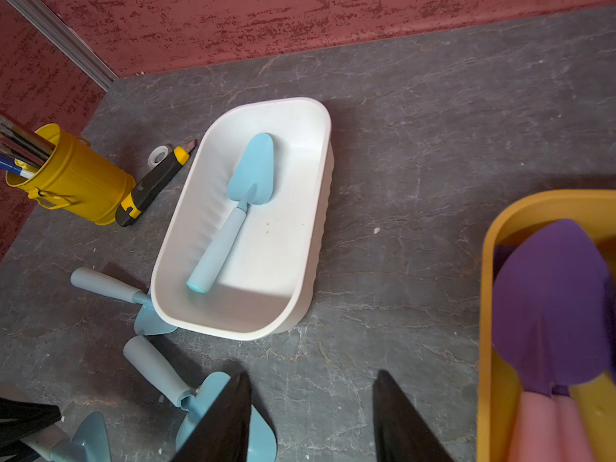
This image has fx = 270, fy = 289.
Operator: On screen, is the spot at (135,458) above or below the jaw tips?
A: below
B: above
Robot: A: below
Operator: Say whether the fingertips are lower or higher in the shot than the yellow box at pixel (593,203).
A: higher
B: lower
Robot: B: lower
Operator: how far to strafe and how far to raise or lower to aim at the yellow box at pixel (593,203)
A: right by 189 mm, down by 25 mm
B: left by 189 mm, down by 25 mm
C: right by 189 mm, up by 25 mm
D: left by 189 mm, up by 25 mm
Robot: C: right by 189 mm, up by 25 mm
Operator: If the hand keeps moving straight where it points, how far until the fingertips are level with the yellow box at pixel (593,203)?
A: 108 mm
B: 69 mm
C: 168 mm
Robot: A: 108 mm
